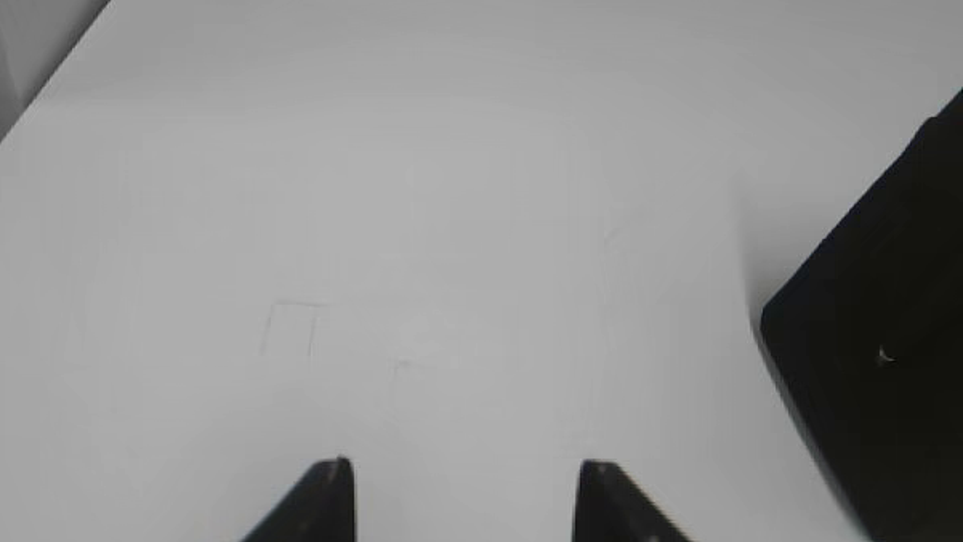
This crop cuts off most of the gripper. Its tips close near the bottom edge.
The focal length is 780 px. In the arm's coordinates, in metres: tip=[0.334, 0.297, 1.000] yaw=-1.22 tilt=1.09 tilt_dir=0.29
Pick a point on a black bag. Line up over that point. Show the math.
Black bag: at (882, 363)
Spot straight below the gripper: below the picture
Gap right in the picture: about 0.179 m
Gap up in the picture: about 0.136 m
Picture right, in the arm's axes = (cos(yaw), sin(yaw)) = (cos(-1.22), sin(-1.22)) = (0.344, -0.939)
Picture up, in the arm's axes = (-sin(yaw), cos(yaw)) = (0.939, 0.344)
Move = gap right * picture right + gap up * picture up = 0.179 * (0.344, -0.939) + 0.136 * (0.939, 0.344) = (0.189, -0.121) m
Target = tip + move = (0.334, 0.297) + (0.189, -0.121) = (0.523, 0.176) m
Length of the move = sqrt(0.189^2 + (-0.121)^2) = 0.224 m
Lined up before moving (within 0.02 m)? 0.224 >= 0.02, so no
